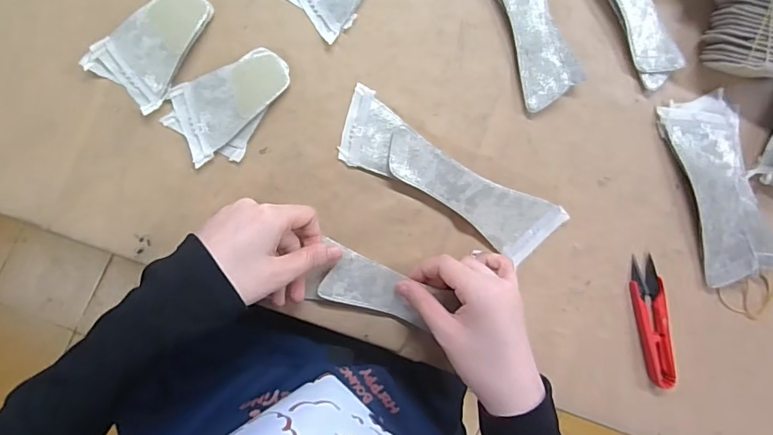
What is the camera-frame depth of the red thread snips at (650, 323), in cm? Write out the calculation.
Opposite edges: (646, 255), (669, 391)
Actual span across the view ~ 12.6 cm
Span in the image = sqrt((669 - 646)**2 + (391 - 255)**2) = 138 px
Focal length ~ 470 px
Depth = focal length * actual span / span in the image = 470 * 12.6 / 138 = 42.9 cm
